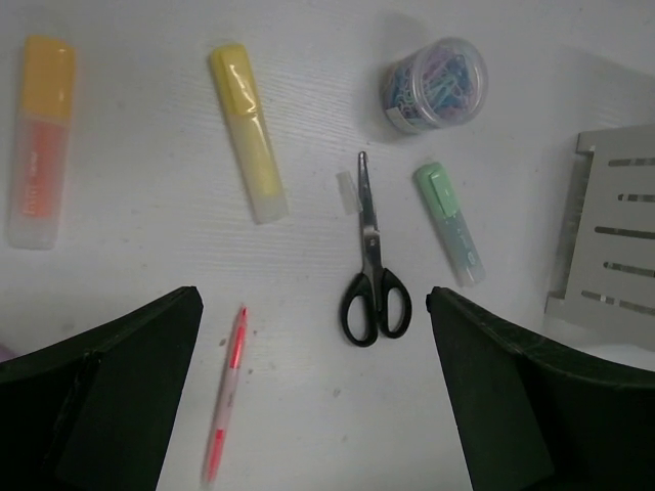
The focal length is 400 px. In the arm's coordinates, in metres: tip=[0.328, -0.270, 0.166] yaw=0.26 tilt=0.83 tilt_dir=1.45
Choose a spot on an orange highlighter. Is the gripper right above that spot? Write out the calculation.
Orange highlighter: at (48, 67)
Spot straight below the gripper: (242, 248)
Offset right in the picture ≈ -0.106 m
Offset up in the picture ≈ 0.108 m
Picture right, in the arm's axes = (cos(yaw), sin(yaw)) = (cos(0.26), sin(0.26)) = (0.966, 0.257)
Picture up, in the arm's axes = (-sin(yaw), cos(yaw)) = (-0.257, 0.966)
Move = offset right × picture right + offset up × picture up = -0.106 × (0.966, 0.257) + 0.108 × (-0.257, 0.966) = (-0.130, 0.077) m
Goal = tip + move = (0.328, -0.270) + (-0.130, 0.077) = (0.198, -0.193) m
Distance to move = √((-0.130)² + 0.077²) = 0.151 m
Lined up (within 0.02 m)? 0.151 ≥ 0.02, so no
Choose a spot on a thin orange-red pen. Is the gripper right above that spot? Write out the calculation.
Thin orange-red pen: at (230, 375)
Spot straight below the gripper: (242, 248)
Offset right in the picture ≈ -0.013 m
Offset up in the picture ≈ -0.095 m
Picture right, in the arm's axes = (cos(yaw), sin(yaw)) = (cos(0.26), sin(0.26)) = (0.966, 0.257)
Picture up, in the arm's axes = (-sin(yaw), cos(yaw)) = (-0.257, 0.966)
Move = offset right × picture right + offset up × picture up = -0.013 × (0.966, 0.257) + (-0.095) × (-0.257, 0.966) = (0.012, -0.095) m
Goal = tip + move = (0.328, -0.270) + (0.012, -0.095) = (0.340, -0.365) m
Distance to move = √(0.012² + (-0.095)²) = 0.096 m
Lined up (within 0.02 m)? 0.096 ≥ 0.02, so no
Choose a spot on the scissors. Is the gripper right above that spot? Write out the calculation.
Scissors: at (374, 283)
Spot straight below the gripper: (242, 248)
Offset right in the picture ≈ 0.105 m
Offset up in the picture ≈ -0.034 m
Picture right, in the arm's axes = (cos(yaw), sin(yaw)) = (cos(0.26), sin(0.26)) = (0.966, 0.257)
Picture up, in the arm's axes = (-sin(yaw), cos(yaw)) = (-0.257, 0.966)
Move = offset right × picture right + offset up × picture up = 0.105 × (0.966, 0.257) + (-0.034) × (-0.257, 0.966) = (0.110, -0.006) m
Goal = tip + move = (0.328, -0.270) + (0.110, -0.006) = (0.438, -0.276) m
Distance to move = √(0.110² + (-0.006)²) = 0.110 m
Lined up (within 0.02 m)? 0.110 ≥ 0.02, so no
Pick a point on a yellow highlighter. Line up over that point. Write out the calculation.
Yellow highlighter: at (228, 60)
Spot straight below the gripper: (242, 248)
Offset right in the picture ≈ -0.009 m
Offset up in the picture ≈ 0.122 m
Picture right, in the arm's axes = (cos(yaw), sin(yaw)) = (cos(0.26), sin(0.26)) = (0.966, 0.257)
Picture up, in the arm's axes = (-sin(yaw), cos(yaw)) = (-0.257, 0.966)
Move = offset right × picture right + offset up × picture up = -0.009 × (0.966, 0.257) + 0.122 × (-0.257, 0.966) = (-0.040, 0.116) m
Goal = tip + move = (0.328, -0.270) + (-0.040, 0.116) = (0.288, -0.154) m
Distance to move = √((-0.040)² + 0.116²) = 0.123 m
Lined up before the move (within 0.02 m)? 0.123 ≥ 0.02, so no
